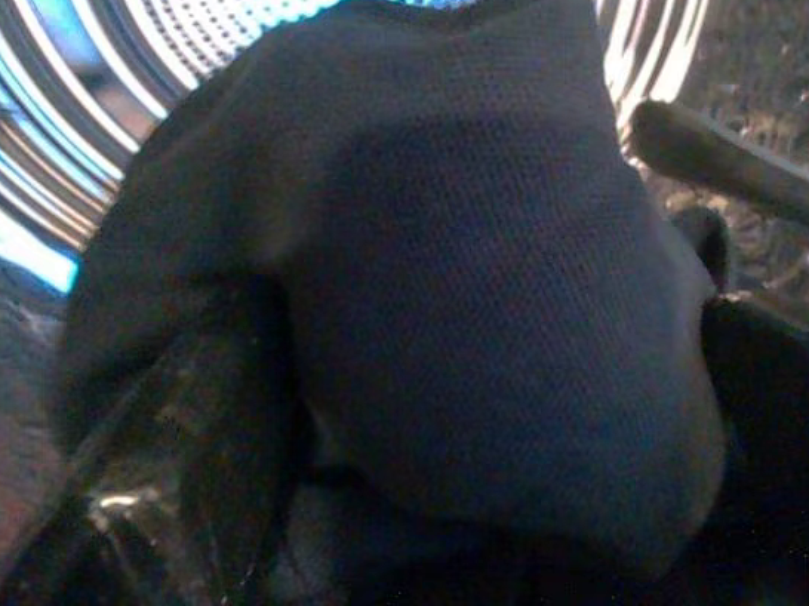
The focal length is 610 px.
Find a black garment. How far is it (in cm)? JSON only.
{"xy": [414, 168], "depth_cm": 6.7}
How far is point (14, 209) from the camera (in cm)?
41.9
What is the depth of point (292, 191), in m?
0.073
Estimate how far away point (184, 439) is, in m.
0.060
